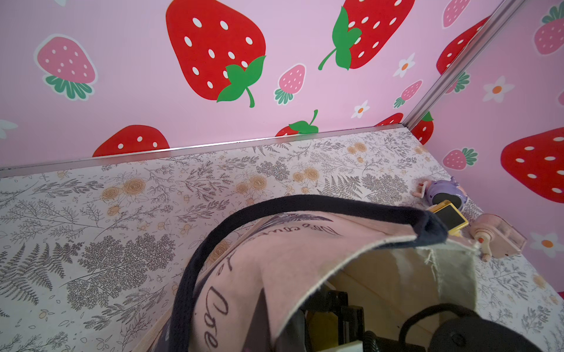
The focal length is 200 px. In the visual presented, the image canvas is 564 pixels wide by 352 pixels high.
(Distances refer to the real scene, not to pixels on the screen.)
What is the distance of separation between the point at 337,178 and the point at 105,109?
0.510m

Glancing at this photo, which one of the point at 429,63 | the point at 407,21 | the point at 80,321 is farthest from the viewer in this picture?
the point at 429,63

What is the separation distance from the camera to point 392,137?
2.150 ft

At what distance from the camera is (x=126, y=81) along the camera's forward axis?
0.339m

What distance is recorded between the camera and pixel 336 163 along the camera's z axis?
1.778 feet

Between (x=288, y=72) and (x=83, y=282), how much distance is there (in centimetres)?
51.0

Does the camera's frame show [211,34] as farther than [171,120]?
No

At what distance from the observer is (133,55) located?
0.315 metres

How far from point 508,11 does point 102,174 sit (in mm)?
1019

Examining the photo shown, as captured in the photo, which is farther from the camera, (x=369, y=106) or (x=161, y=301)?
(x=369, y=106)

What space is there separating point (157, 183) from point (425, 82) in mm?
817

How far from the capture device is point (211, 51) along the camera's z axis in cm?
35.0

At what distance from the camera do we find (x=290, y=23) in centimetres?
35.9

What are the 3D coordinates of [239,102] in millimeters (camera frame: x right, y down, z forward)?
(-81, -171, 447)

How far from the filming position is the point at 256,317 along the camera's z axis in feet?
0.229

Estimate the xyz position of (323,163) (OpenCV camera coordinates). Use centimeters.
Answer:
(13.1, -4.9, 53.3)

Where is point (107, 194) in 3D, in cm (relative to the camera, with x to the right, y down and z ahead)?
(-32.5, 2.1, 38.3)

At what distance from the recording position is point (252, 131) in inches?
20.51

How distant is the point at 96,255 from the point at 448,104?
0.994 m

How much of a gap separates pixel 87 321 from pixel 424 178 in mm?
794

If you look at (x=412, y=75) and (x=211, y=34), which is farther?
(x=412, y=75)

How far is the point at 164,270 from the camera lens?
333 millimetres

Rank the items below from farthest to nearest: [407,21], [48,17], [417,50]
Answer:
[417,50], [407,21], [48,17]
